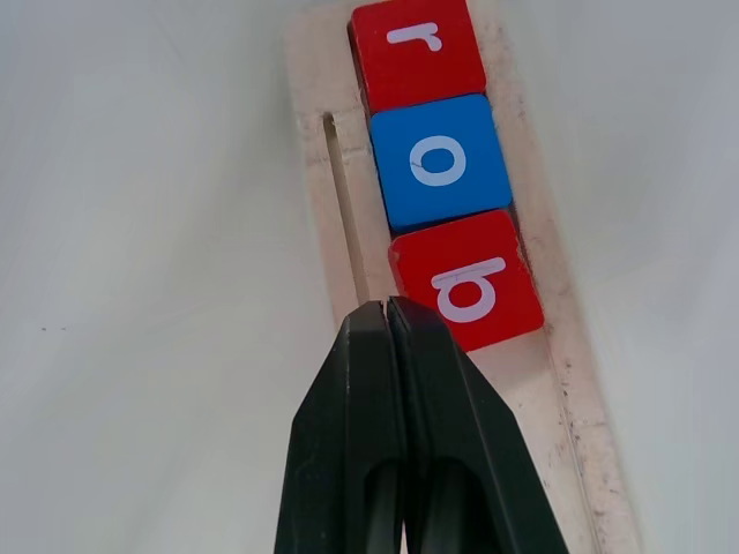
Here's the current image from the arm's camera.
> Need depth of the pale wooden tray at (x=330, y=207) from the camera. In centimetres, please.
12.1 centimetres.
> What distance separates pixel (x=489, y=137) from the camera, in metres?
0.112 metres.
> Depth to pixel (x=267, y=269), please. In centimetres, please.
13.4 centimetres.
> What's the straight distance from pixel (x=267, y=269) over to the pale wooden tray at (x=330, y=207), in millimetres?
28 millimetres.
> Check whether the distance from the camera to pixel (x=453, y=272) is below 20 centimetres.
Yes.
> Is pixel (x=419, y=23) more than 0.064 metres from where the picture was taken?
Yes.
